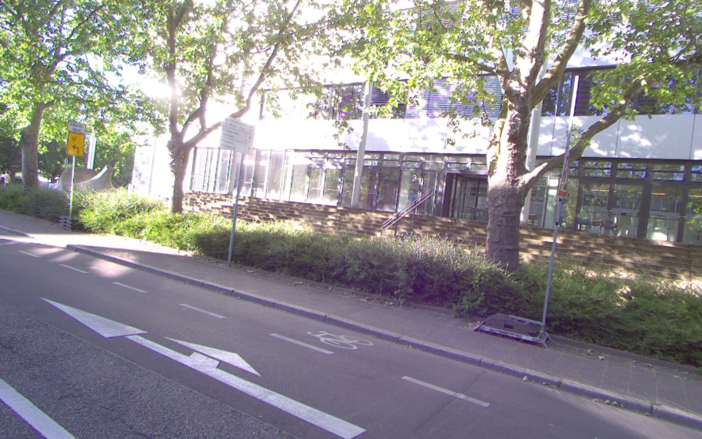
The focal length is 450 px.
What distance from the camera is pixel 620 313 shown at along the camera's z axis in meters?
7.25

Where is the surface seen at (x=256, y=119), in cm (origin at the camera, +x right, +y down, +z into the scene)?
(-618, -634, 2995)

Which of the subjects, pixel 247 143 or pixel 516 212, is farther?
pixel 247 143

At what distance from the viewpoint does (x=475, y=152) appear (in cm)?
2151

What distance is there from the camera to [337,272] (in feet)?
32.1

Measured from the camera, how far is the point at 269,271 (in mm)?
11027

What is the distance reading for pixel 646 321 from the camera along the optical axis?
281 inches

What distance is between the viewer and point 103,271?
30.7 ft

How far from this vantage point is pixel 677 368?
20.9 feet

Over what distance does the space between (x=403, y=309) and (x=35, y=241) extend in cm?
1079

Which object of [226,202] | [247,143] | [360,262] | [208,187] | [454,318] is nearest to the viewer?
[454,318]

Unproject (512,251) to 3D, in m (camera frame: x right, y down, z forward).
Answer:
(3.08, 0.59, 8.51)

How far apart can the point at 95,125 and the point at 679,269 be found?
2633cm

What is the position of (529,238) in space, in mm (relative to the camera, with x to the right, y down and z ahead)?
(6122, 631, 15319)

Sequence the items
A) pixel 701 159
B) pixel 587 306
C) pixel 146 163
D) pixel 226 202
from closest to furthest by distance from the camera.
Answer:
pixel 587 306 < pixel 701 159 < pixel 226 202 < pixel 146 163

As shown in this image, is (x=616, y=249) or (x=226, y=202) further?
(x=226, y=202)

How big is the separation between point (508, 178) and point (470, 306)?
2.48 meters

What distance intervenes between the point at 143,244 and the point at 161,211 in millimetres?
1236

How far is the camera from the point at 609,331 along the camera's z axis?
702 cm

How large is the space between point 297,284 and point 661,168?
20.1 m

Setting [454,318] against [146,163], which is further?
[146,163]

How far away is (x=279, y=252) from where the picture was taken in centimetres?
1096

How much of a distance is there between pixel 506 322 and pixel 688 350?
258cm
